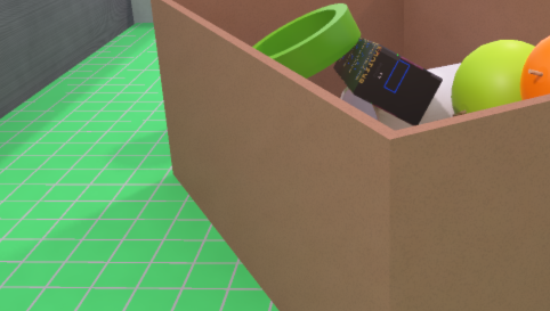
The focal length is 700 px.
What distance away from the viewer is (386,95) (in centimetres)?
42.3

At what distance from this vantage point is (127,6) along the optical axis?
1236 millimetres

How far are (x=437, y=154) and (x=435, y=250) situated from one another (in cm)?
4.8

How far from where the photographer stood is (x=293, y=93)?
36.4 centimetres

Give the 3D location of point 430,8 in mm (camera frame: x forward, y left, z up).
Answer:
(660, -149, 142)

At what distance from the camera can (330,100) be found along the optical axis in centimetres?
32.9

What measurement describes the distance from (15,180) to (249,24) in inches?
10.32

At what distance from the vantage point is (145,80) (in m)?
0.951

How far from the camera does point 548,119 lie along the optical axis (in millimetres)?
316

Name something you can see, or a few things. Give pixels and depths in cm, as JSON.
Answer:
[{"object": "box", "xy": [388, 80], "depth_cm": 42.1}]

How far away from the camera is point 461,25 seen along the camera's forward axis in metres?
0.621

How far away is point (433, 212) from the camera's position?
30.6cm

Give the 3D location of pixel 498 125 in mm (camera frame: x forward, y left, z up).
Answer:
(304, -99, 13)
